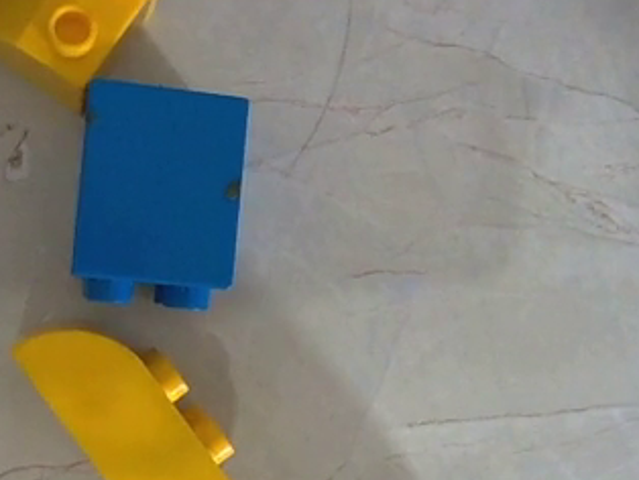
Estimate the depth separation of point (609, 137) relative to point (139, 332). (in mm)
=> 41 mm.
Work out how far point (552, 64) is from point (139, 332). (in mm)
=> 126 mm.
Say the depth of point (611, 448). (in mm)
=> 218 mm.
